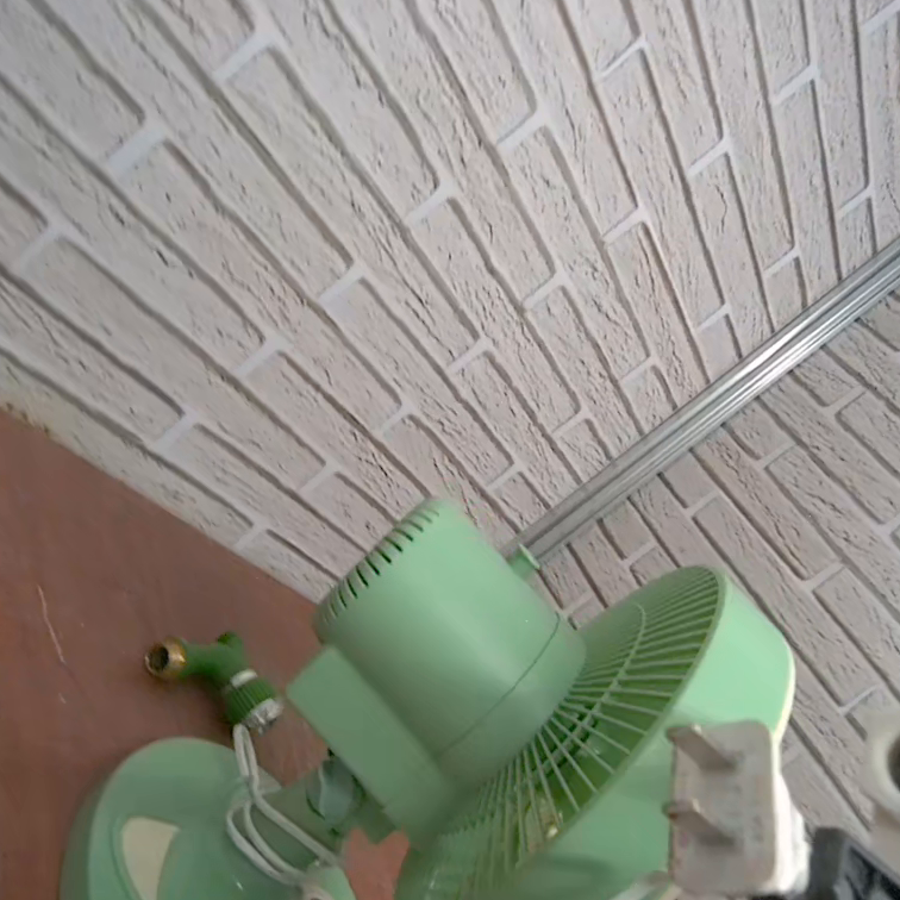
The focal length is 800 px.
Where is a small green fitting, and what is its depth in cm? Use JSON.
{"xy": [210, 664], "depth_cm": 52.6}
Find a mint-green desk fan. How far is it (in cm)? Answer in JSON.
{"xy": [495, 719], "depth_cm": 35.6}
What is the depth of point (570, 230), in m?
0.70
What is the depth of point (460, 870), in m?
0.33
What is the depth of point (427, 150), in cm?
59.1
